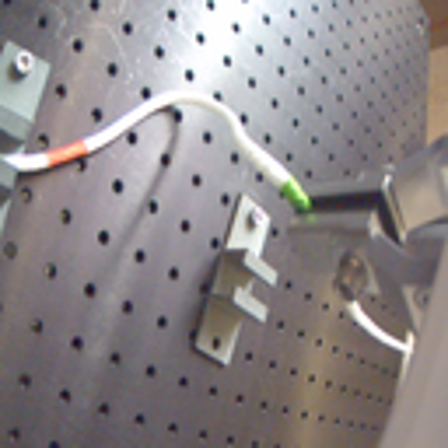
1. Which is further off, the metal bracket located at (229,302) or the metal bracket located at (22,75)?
The metal bracket located at (229,302)
